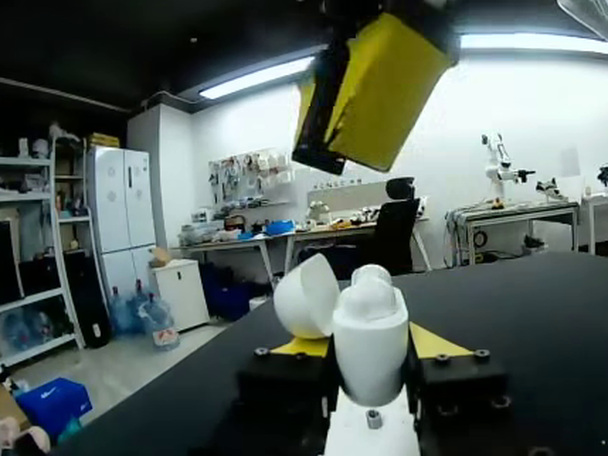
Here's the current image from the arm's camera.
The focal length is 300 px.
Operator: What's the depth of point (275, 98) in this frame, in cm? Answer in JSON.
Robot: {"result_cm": 343}
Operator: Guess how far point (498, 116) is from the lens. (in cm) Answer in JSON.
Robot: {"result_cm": 246}
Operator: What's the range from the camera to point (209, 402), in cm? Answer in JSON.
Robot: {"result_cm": 25}
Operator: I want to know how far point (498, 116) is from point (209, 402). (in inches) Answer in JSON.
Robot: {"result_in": 130}
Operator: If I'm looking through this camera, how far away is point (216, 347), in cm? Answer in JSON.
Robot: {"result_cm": 39}
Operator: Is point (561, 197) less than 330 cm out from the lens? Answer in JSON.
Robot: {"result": true}
